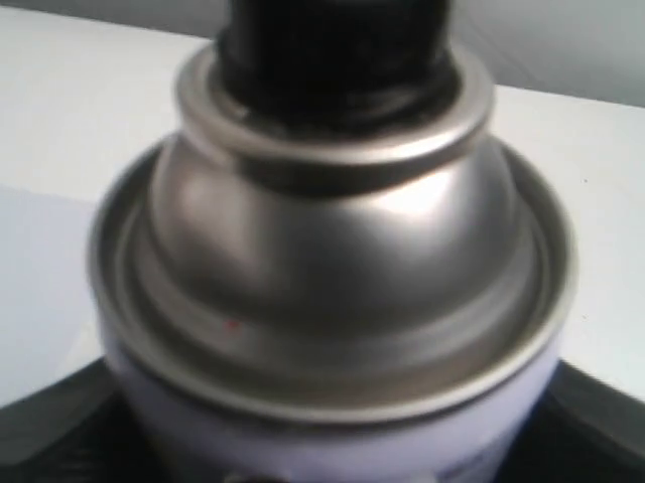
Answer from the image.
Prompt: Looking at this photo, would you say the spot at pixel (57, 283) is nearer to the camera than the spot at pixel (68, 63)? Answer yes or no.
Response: Yes

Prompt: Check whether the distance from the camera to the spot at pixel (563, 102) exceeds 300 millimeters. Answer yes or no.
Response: Yes

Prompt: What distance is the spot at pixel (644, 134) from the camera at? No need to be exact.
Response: 377 millimeters

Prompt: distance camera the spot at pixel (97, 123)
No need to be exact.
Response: 383 millimeters

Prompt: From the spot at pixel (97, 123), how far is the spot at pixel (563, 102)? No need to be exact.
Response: 365 millimeters

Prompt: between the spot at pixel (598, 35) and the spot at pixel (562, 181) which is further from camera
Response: The spot at pixel (598, 35)

